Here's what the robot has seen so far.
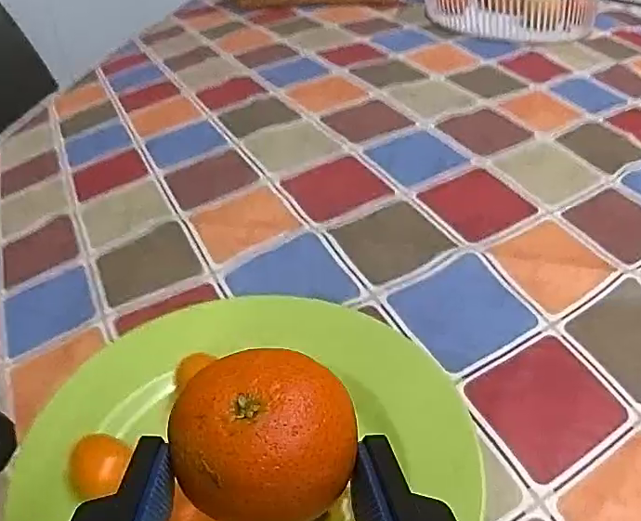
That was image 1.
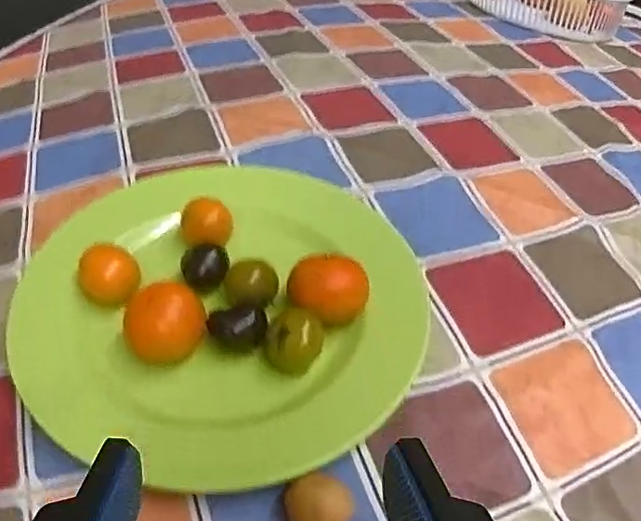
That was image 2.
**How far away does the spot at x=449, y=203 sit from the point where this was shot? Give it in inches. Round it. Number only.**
15

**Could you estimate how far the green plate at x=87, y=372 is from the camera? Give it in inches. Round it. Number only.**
10

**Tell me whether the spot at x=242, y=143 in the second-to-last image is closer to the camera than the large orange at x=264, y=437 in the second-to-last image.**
no

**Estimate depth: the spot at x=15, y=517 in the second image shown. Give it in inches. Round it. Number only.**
8

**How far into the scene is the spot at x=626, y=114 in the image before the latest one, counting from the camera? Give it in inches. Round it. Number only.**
19

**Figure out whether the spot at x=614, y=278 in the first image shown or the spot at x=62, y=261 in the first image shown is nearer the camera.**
spot at x=614, y=278 in the first image shown

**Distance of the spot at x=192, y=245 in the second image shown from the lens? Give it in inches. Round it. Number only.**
12

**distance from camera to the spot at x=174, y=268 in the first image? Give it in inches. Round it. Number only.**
15

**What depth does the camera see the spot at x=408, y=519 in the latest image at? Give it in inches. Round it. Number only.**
4

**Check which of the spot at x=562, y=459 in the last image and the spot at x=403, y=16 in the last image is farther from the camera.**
spot at x=403, y=16 in the last image

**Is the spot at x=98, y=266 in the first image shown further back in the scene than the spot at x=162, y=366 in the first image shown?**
yes

